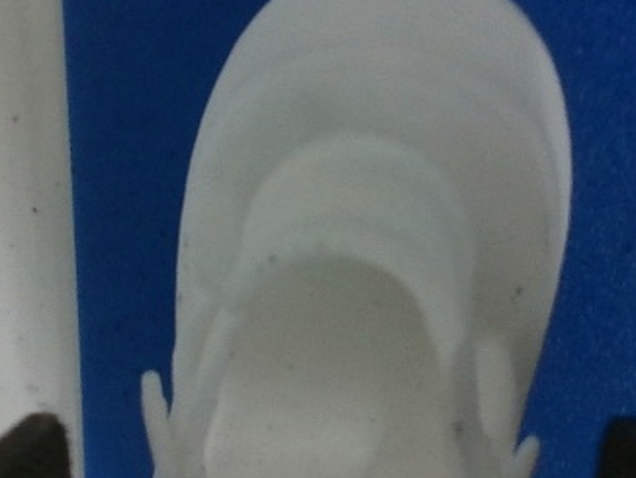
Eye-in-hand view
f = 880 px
* **depth at the spot at (x=292, y=285):** 12.4 cm
* **the shoe seen at (x=361, y=283) depth from viewpoint:** 12.3 cm
* **distance camera to the spot at (x=261, y=326):** 12.7 cm
* **dist the spot at (x=580, y=55) to the shoe seen at (x=361, y=283):** 4.1 cm
* **range to the spot at (x=141, y=357):** 14.1 cm
* **distance between the spot at (x=261, y=326) and the spot at (x=572, y=345):** 4.5 cm
* **distance between the spot at (x=141, y=357) and the spot at (x=292, y=285):** 3.3 cm
* **distance camera to the spot at (x=572, y=345):** 13.1 cm
